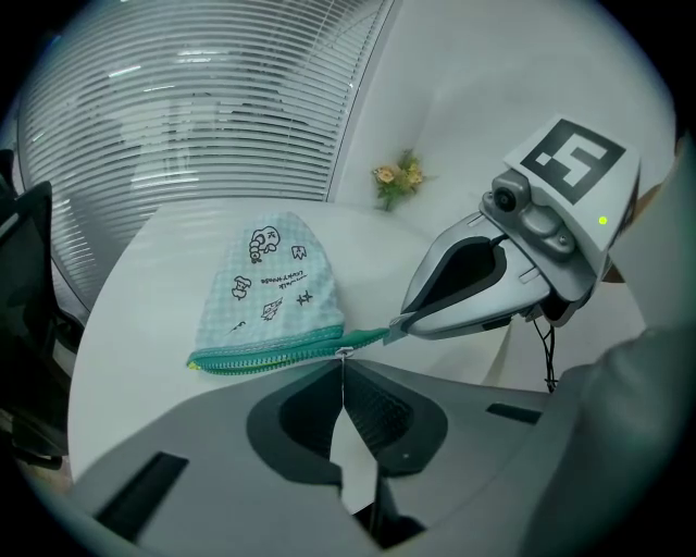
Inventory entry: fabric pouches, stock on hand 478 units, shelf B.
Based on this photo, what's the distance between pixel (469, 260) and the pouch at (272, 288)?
My estimate is 19.7 cm.
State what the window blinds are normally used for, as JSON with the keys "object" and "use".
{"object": "window blinds", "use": "controlling light and privacy at a window"}
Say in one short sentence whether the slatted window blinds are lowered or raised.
The window blinds are lowered.
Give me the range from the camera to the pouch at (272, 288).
Somewhere near 17.2 cm.
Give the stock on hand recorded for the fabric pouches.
478 units
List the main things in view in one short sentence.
A checked pouch on a white table, two robotic grippers, yellow flowers, window blinds and part of a dark chair are in view.
